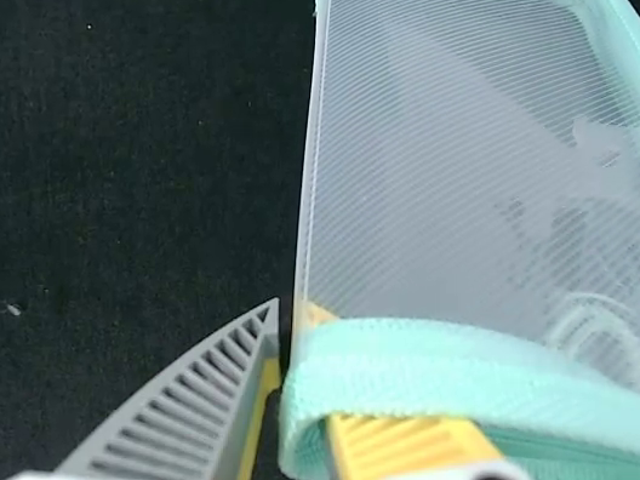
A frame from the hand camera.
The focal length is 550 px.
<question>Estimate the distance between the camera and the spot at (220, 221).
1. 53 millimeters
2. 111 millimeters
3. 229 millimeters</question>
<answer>3. 229 millimeters</answer>
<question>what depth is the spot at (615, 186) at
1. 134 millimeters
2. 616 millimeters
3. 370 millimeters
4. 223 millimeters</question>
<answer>4. 223 millimeters</answer>
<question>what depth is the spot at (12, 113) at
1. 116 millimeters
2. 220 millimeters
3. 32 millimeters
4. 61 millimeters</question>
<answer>2. 220 millimeters</answer>
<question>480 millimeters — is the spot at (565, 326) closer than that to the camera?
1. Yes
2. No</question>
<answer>1. Yes</answer>
